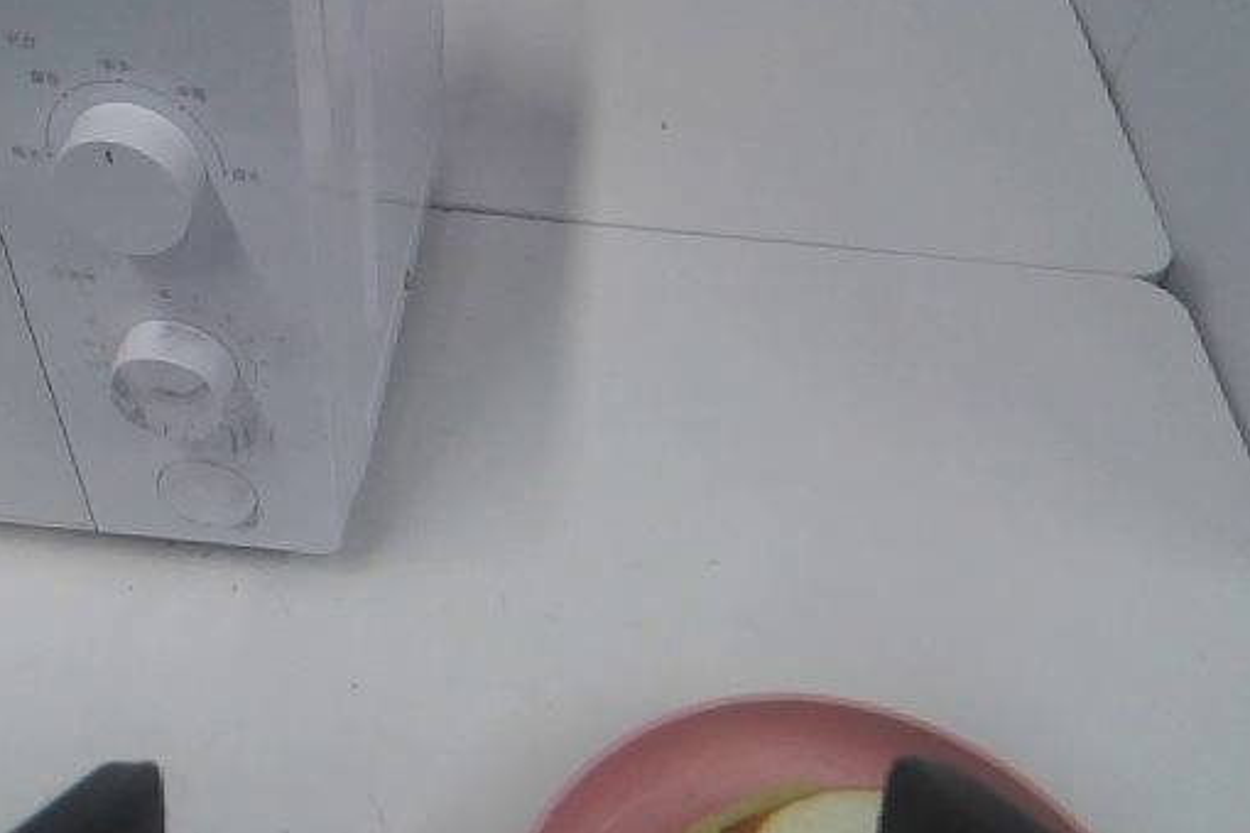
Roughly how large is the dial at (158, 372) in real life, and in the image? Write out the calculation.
Physical size ≈ 3.5 cm
Edges: (119, 354), (228, 404)
Size in pixels = √((228 − 119)² + (404 − 354)²) = 120 px
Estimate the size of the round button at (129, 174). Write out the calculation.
Physical size ≈ 4.0 cm
Edges: (96, 243), (160, 114)
Size in pixels = √((160 − 96)² + (243 − 114)²) = 144 px
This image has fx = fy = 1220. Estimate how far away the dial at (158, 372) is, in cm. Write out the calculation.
Distance = focal length × physical size ÷ size in pixels = 1220 × 3.5 ÷ 120 = 35.6 cm
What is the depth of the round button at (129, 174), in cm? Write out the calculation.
Distance = focal length × physical size ÷ size in pixels = 1220 × 4.0 ÷ 144 = 33.9 cm
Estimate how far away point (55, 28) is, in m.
0.31
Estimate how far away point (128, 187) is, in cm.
32.3
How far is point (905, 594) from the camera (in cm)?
49.2
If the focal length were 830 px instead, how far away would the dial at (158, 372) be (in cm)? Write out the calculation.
Distance = focal length × physical size ÷ size in pixels = 830 × 3.5 ÷ 120 = 24.2 cm
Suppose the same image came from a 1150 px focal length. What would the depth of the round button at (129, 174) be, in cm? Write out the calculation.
Distance = focal length × physical size ÷ size in pixels = 1150 × 4.0 ÷ 144 = 31.9 cm
